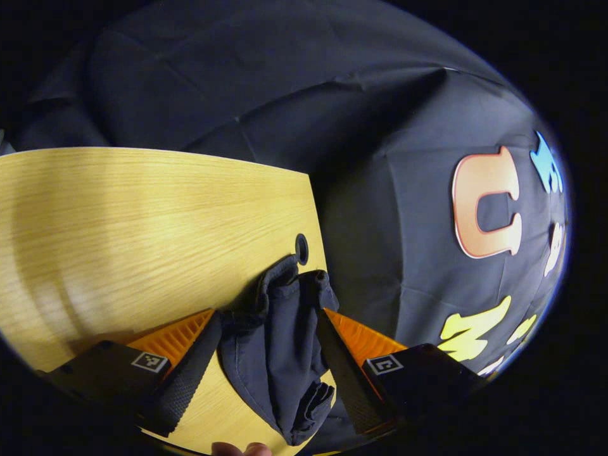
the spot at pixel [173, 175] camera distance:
11.8 cm
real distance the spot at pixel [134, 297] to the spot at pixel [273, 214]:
20.0 cm
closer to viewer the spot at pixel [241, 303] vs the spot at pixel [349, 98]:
the spot at pixel [241, 303]
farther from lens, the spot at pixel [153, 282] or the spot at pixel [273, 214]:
the spot at pixel [273, 214]
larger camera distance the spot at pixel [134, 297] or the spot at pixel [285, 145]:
the spot at pixel [285, 145]
